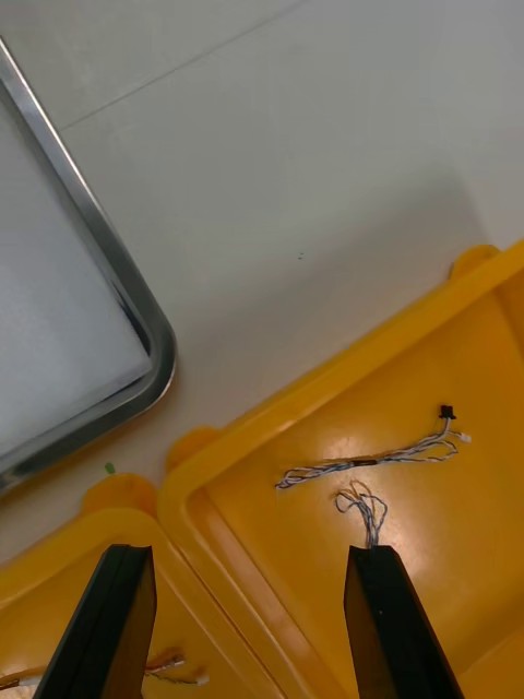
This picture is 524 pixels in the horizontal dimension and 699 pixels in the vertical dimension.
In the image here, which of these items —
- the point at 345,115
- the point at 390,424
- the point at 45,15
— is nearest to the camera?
the point at 45,15

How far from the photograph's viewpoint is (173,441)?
29.1cm

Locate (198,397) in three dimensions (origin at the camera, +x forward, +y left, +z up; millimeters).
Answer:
(291, 37, -32)

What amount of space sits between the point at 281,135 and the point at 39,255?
0.563 feet

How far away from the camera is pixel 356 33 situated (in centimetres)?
28.9

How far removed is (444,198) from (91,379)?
0.28 m

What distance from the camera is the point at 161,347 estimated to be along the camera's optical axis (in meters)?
0.25

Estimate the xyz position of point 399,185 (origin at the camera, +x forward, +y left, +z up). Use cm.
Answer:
(30.7, -10.5, 11.7)

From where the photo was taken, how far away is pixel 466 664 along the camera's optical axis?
363 mm

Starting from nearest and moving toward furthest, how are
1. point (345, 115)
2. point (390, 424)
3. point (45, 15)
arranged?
point (45, 15) < point (345, 115) < point (390, 424)

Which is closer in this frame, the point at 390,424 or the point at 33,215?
the point at 33,215

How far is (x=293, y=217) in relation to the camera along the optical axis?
292 mm

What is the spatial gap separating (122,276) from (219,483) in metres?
0.15

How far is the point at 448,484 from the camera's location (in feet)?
1.11

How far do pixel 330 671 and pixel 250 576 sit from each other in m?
0.11

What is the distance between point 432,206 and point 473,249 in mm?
46

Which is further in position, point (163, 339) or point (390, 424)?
point (390, 424)

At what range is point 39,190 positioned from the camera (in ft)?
0.83

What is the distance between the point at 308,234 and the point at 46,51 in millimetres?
191

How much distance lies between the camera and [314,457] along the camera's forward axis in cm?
31.0

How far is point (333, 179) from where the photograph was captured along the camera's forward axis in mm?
296

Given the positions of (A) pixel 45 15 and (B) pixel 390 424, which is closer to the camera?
(A) pixel 45 15

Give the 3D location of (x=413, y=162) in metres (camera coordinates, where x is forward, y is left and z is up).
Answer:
(0.308, -0.115, 0.134)
